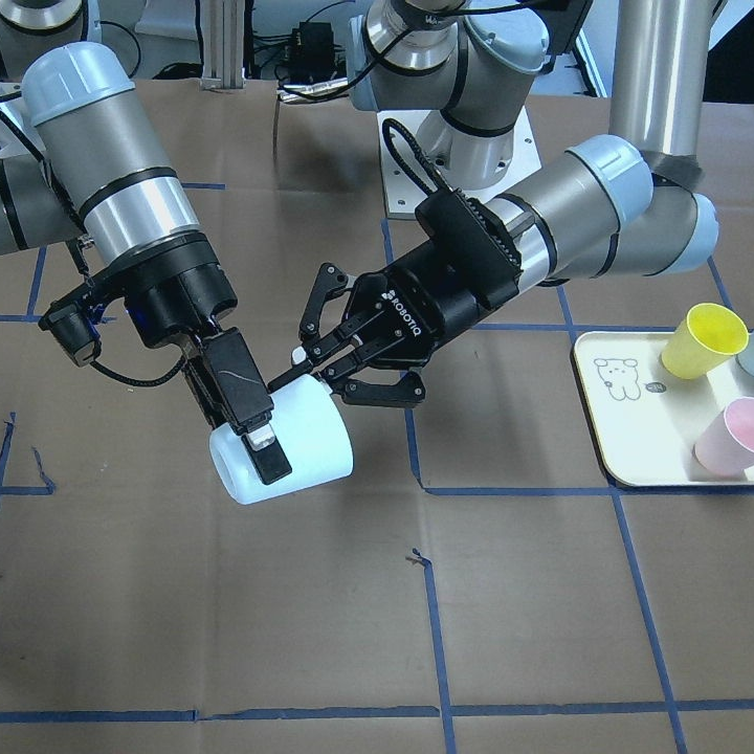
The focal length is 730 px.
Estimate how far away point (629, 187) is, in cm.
55.1
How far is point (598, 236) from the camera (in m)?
0.561
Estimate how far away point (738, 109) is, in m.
1.230
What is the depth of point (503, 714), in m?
0.744
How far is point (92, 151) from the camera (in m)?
0.494
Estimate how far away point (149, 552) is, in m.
0.810
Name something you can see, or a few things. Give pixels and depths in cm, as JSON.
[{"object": "yellow cup", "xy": [708, 336], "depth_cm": 93.5}, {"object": "black power adapter", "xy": [316, 54], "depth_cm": 221.0}, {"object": "pink cup", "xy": [750, 431], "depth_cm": 87.9}, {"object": "aluminium frame post", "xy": [223, 21], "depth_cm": 109.3}]
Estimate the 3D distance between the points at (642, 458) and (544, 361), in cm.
16.9
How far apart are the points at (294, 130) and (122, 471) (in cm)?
61.0
